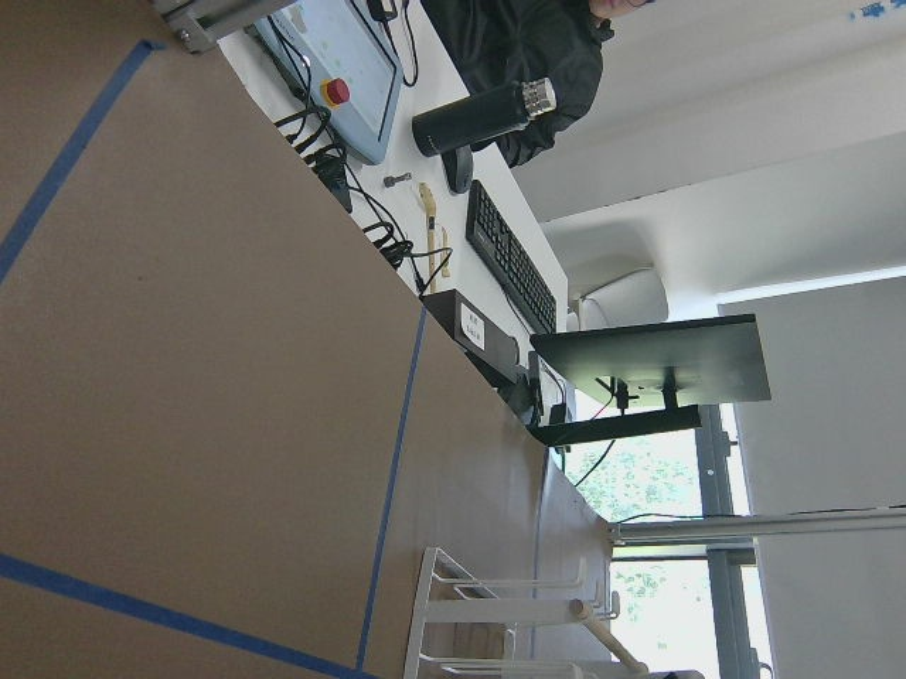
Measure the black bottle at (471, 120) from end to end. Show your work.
Physical span ≈ 23.2 cm
Edge pixels: (415, 139), (554, 93)
Apparent span = √((554 - 415)² + (139 - 93)²) = 146 px
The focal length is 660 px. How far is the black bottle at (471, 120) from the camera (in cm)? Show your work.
Distance from the camera = focal length · physical span / apparent span = 660 · 23.2 / 146 = 104.9 cm
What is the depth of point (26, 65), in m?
0.38
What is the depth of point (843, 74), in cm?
207.8
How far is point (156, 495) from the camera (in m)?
0.41
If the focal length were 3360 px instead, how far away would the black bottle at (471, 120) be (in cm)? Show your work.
Distance from the camera = focal length · physical span / apparent span = 3360 · 23.2 / 146 = 533.9 cm
